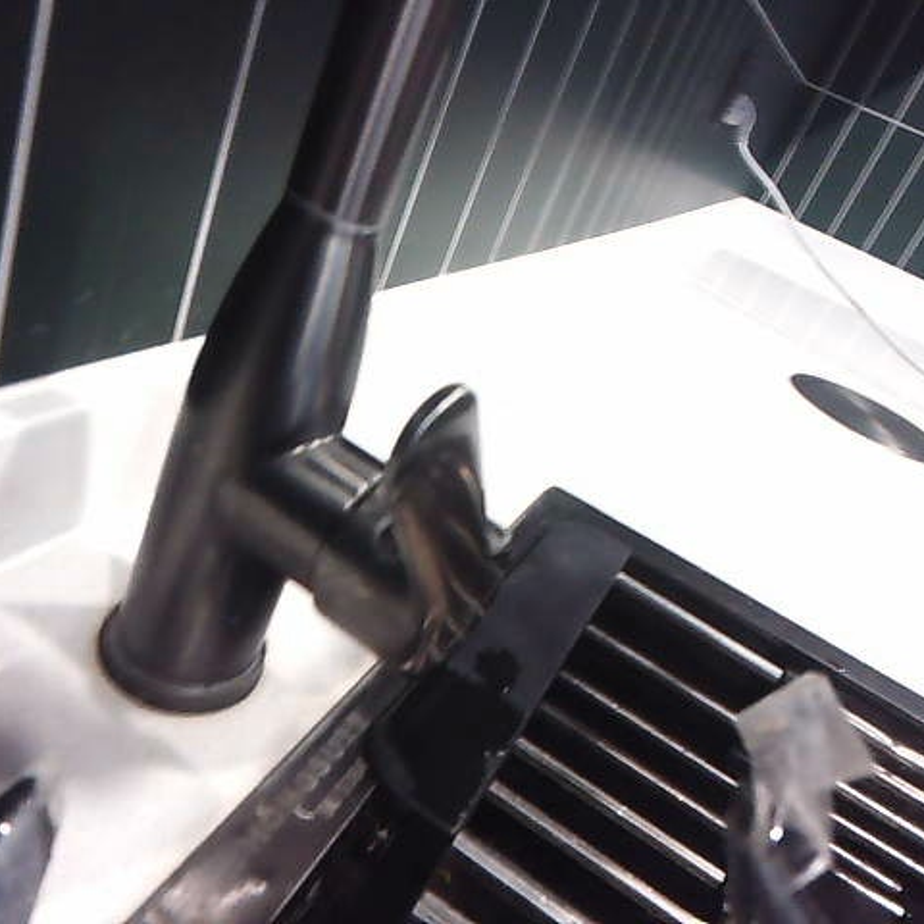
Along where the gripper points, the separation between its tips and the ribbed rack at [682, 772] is 23 cm.
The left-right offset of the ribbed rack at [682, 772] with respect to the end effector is 11 cm right.
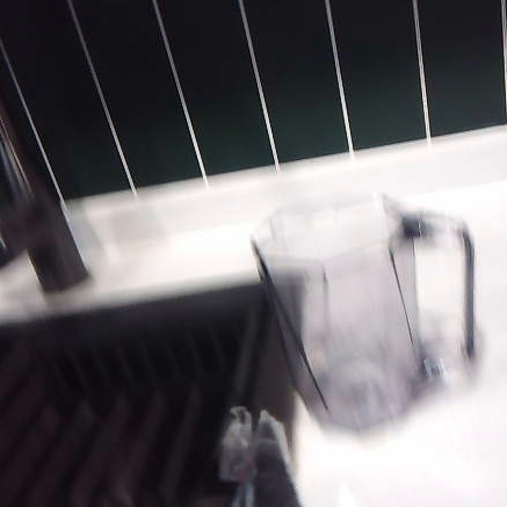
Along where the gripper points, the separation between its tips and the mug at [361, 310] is 14 cm.
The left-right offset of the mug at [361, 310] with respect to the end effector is 4 cm right.
